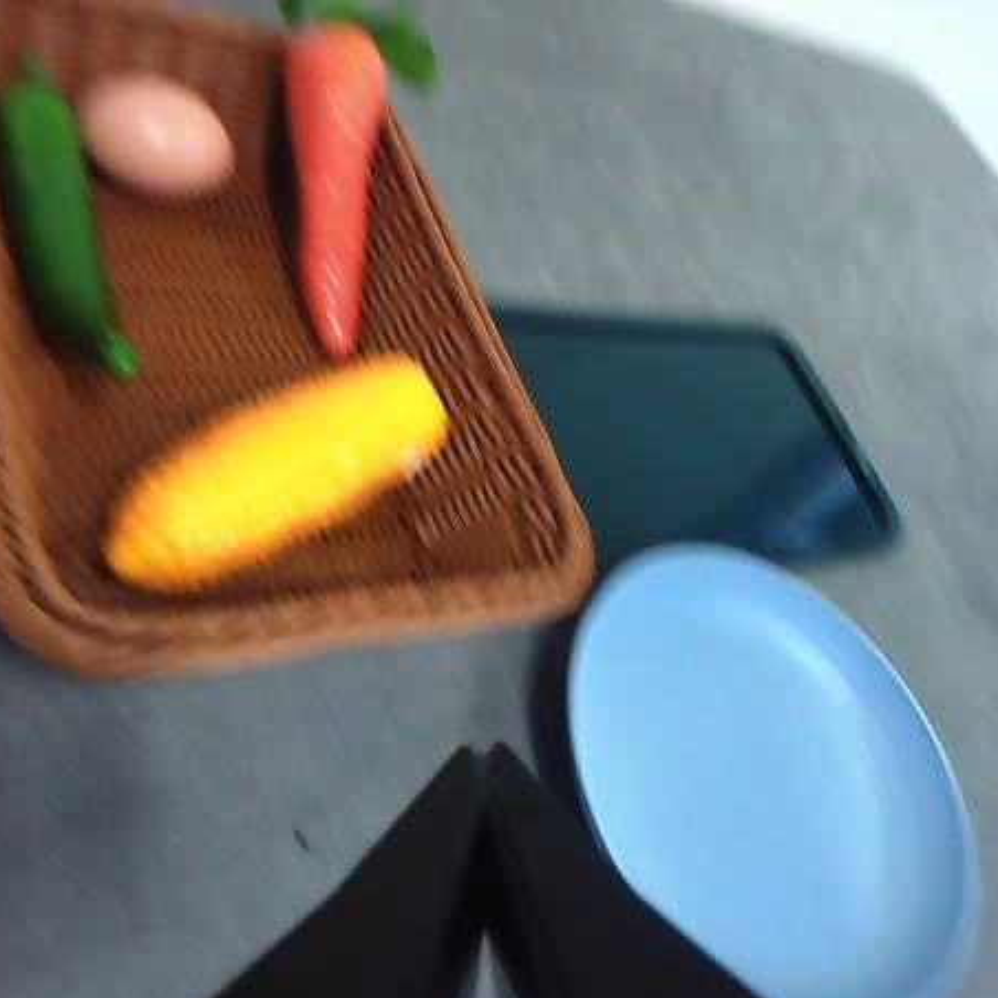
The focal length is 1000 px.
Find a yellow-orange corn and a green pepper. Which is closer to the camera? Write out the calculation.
Yellow-orange corn: at (272, 469), depth ≈ 31.7 cm
Green pepper: at (51, 199), depth ≈ 35.1 cm
Compare the depths: 31.7 < 35.1
Answer: yellow-orange corn
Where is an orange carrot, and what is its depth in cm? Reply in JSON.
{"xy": [332, 166], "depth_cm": 41.0}
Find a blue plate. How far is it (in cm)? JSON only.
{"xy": [769, 787], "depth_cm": 42.4}
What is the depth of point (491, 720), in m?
0.37
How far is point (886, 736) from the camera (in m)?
0.47
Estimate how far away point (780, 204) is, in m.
0.73
